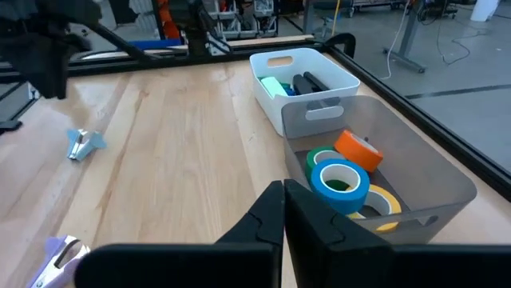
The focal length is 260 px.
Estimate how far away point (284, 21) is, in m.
4.253
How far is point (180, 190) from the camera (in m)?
0.342
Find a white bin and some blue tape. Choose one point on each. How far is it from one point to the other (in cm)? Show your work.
White bin: at (309, 61), depth ≈ 53.9 cm
Blue tape: at (334, 169), depth ≈ 29.3 cm
Difference across the image ≈ 20.5 cm
Depth difference = 53.9 − 29.3 = 24.6 cm
Distance = √(difference across the image² + depth difference²) = √(20.5² + 24.6²) = 32.0 cm
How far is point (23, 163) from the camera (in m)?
0.394
